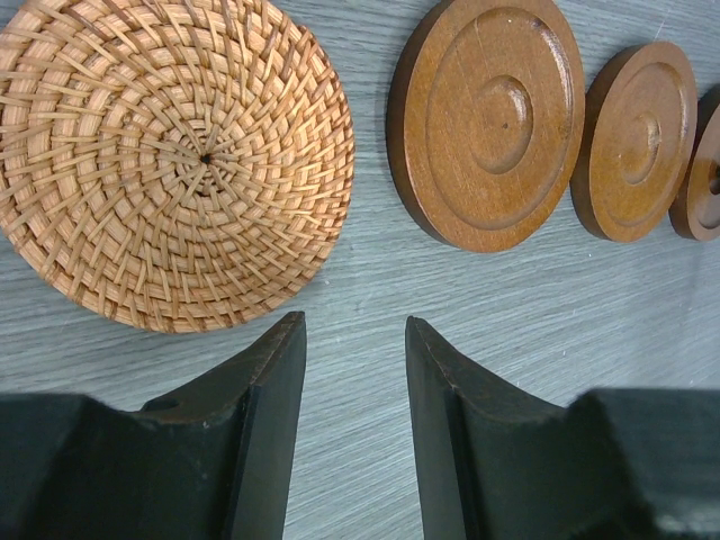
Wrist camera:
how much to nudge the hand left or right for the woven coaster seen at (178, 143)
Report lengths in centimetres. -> 5.0 to the left
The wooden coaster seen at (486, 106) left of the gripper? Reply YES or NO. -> NO
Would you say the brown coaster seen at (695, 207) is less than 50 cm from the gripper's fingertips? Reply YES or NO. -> YES
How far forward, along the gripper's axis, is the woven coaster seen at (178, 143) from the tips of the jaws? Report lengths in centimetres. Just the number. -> 2.7
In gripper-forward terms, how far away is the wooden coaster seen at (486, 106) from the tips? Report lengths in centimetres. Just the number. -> 8.8
